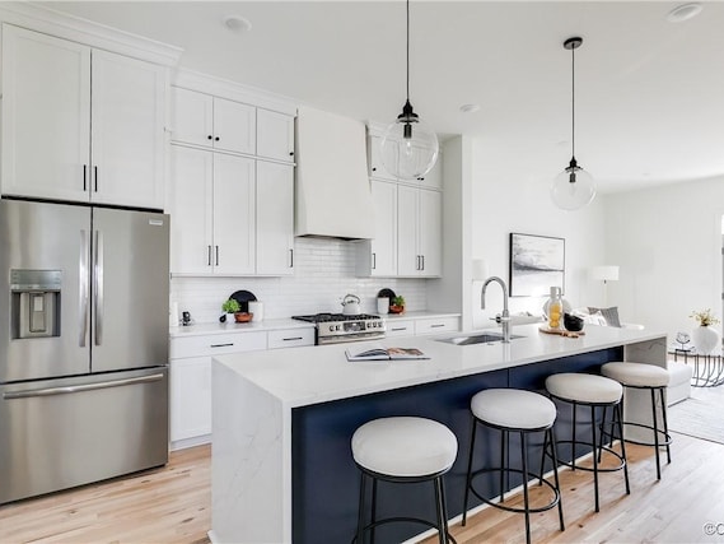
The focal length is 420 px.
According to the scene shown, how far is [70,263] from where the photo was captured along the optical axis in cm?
255

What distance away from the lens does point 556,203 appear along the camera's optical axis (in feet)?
10.0

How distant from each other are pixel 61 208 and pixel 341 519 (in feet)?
7.66

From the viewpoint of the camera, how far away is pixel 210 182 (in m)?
3.46

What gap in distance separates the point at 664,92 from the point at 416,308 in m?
3.16

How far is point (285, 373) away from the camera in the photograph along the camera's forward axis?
5.69 feet

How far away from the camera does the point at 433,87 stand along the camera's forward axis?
3459 millimetres

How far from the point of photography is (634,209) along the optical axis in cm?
746

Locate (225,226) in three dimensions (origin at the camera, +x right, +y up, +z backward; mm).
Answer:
(-1131, 381, -3533)

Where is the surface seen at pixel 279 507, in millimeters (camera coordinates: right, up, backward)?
(-283, -809, -1451)

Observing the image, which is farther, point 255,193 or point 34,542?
point 255,193

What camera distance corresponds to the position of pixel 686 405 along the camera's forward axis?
4.00m

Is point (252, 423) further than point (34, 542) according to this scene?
No

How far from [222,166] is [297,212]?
29.8 inches

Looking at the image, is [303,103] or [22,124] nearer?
[22,124]

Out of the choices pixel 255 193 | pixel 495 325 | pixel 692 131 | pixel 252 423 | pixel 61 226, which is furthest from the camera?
pixel 495 325

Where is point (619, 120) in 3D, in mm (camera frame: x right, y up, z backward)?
(2582, 1520, -4129)

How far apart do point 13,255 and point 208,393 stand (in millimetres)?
1489

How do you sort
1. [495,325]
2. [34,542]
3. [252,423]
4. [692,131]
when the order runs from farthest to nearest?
[495,325] → [692,131] → [34,542] → [252,423]

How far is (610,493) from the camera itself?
7.96ft

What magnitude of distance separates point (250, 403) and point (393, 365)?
0.64 m

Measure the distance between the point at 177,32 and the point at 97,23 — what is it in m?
0.46

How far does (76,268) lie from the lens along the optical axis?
8.43ft
